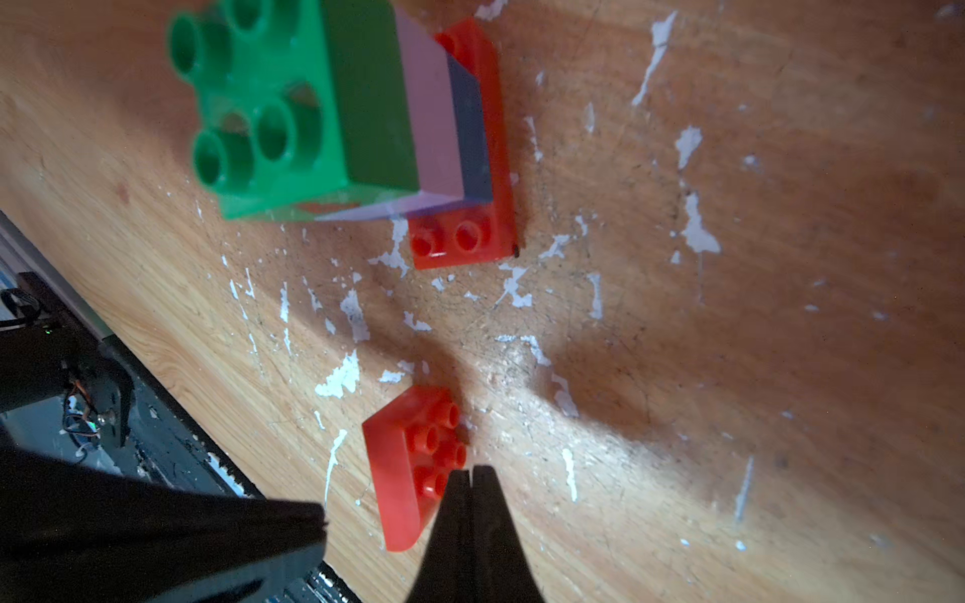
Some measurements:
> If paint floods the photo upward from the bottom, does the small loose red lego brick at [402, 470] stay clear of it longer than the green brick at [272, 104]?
no
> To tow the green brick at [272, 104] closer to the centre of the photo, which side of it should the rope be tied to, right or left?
right
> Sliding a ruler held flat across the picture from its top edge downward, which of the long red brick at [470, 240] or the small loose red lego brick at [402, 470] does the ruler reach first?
the long red brick
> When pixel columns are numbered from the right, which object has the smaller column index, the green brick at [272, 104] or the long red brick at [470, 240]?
the long red brick
